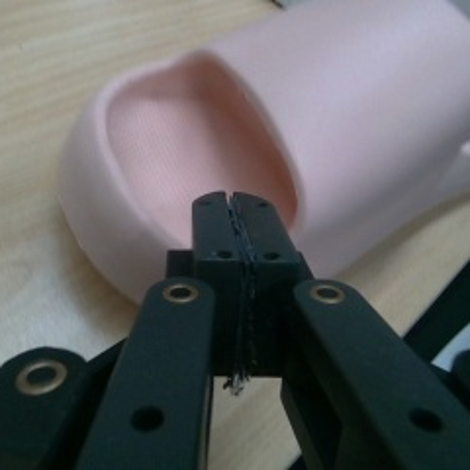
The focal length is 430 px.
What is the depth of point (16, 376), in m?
0.06
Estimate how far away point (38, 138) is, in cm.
17.0
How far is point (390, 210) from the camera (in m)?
0.16
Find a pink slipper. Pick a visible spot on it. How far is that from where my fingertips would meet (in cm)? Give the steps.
Where the fingertips would meet: pixel (220, 216), depth ~ 10.8 cm
Pink slipper: pixel (343, 112), depth ~ 13.5 cm
Forward = object depth - fingertip depth = 13.5 - 10.8 = 2.7 cm
Right of the fingertips ~ 4.1 cm
Down from the fingertips ~ -3.4 cm
Total distance = sqrt(forward**2 + right**2 + down**2) = sqrt(2.7**2 + 4.1**2 + (-3.4)**2) = 6.0 cm
